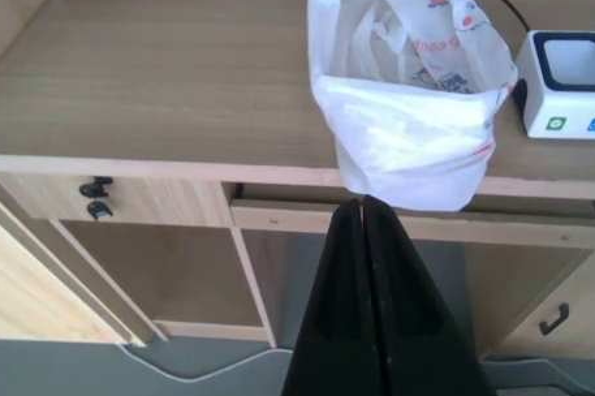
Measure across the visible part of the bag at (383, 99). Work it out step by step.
True span ≈ 17.1 cm
Edge pixels: (315, 99), (504, 99)
Span in the image = 504 - 315 = 189 px
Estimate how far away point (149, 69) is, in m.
0.561
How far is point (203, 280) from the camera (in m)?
1.045
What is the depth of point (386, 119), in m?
0.383
